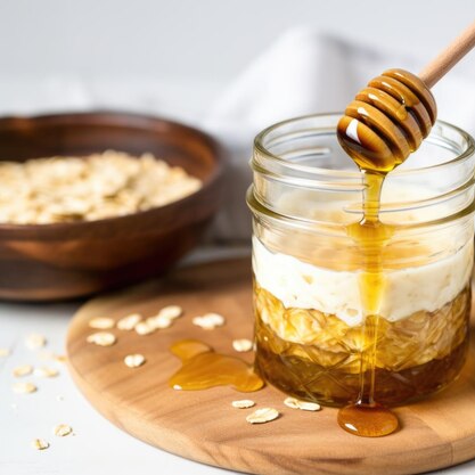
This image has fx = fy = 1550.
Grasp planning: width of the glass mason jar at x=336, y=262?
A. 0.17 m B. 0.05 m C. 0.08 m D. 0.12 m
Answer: C
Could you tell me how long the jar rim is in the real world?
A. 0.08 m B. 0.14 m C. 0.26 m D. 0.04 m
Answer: A
